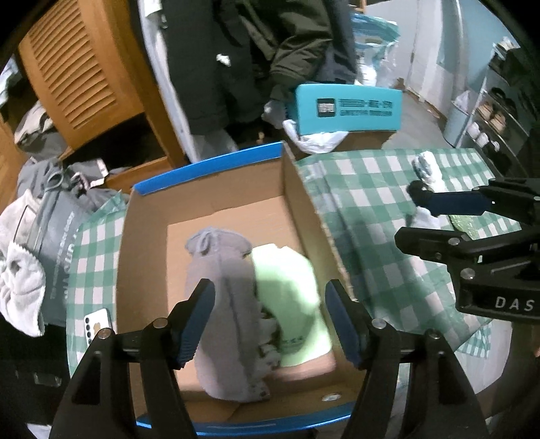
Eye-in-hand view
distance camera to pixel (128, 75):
36.1 centimeters
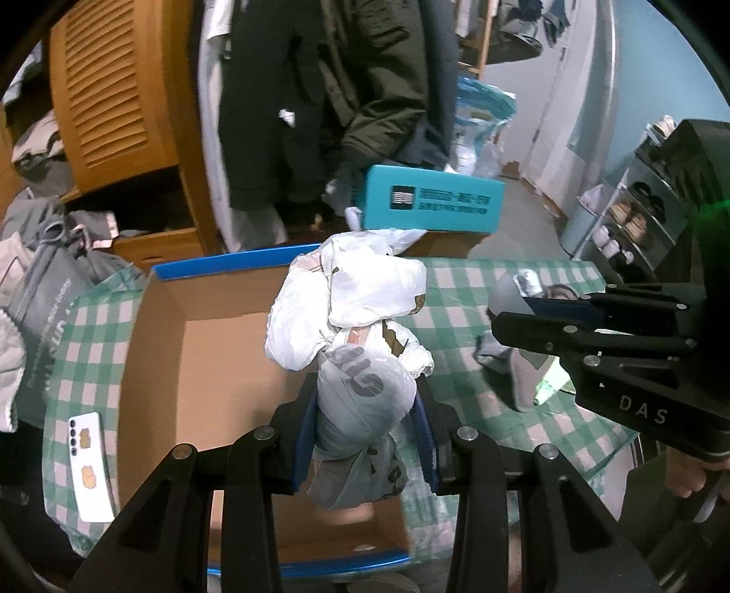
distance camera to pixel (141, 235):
69.4 centimeters
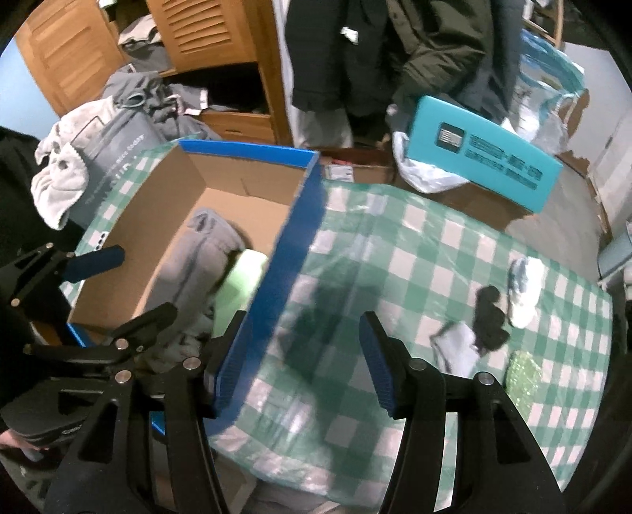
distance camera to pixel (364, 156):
68.4 centimeters
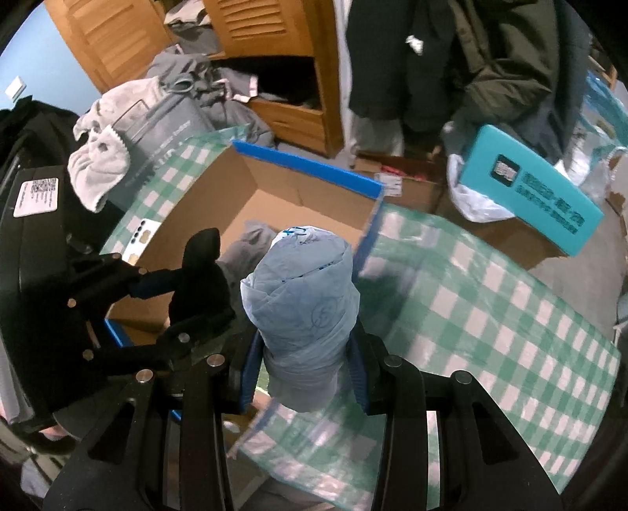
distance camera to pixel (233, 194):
35.8 centimeters
